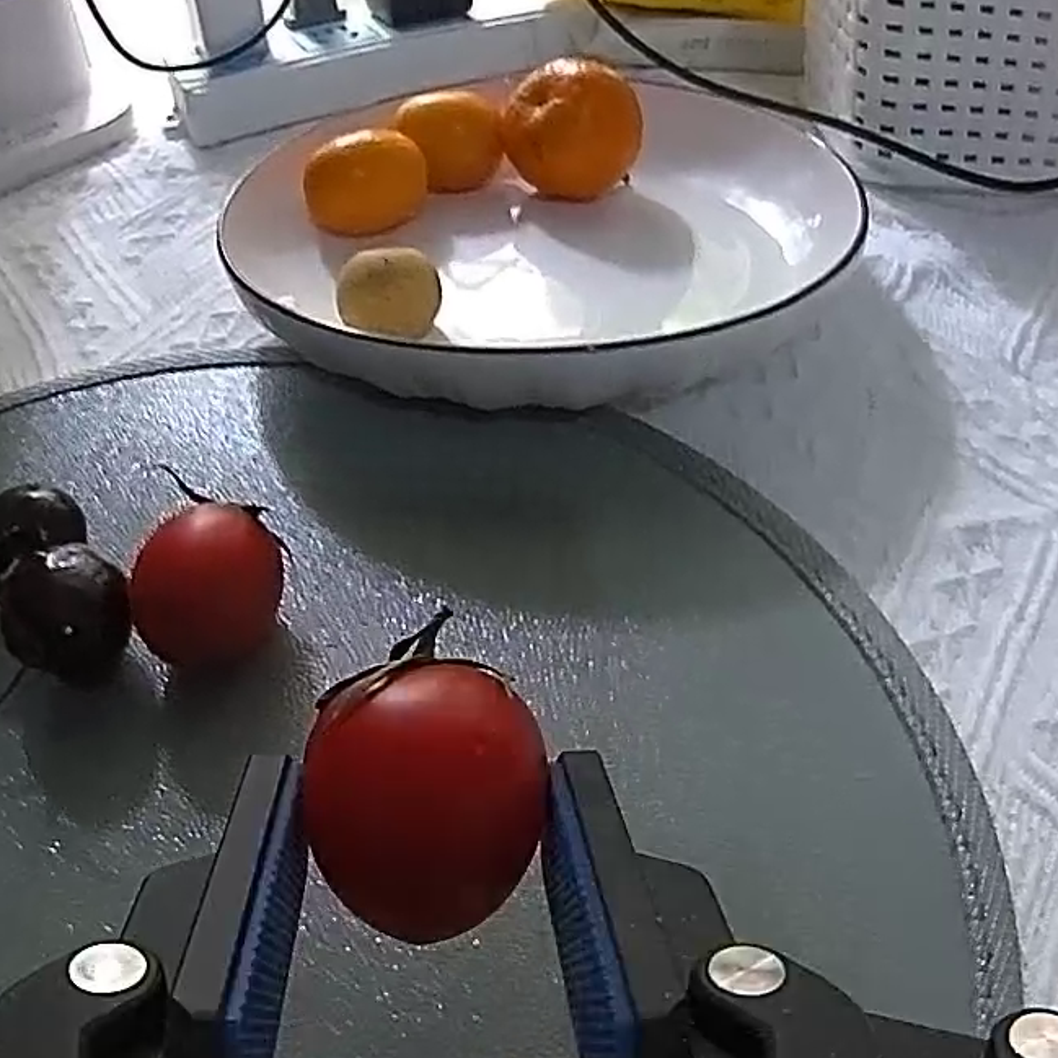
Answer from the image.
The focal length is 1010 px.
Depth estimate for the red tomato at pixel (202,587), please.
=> 176mm.
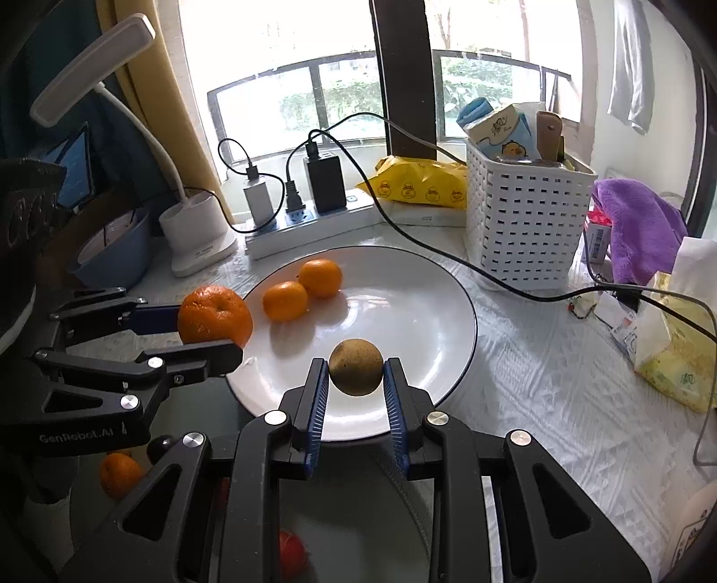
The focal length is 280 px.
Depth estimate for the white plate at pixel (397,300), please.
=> 222mm.
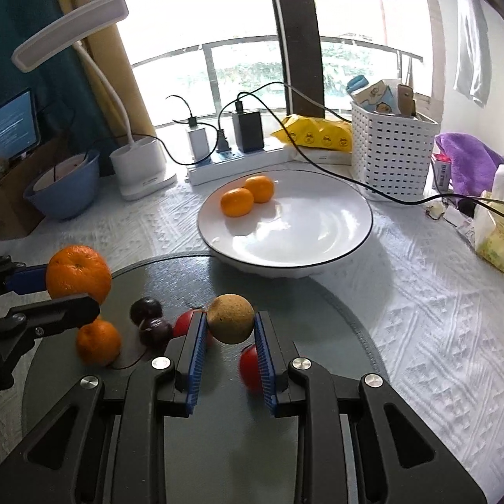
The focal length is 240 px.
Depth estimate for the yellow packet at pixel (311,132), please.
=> 330mm.
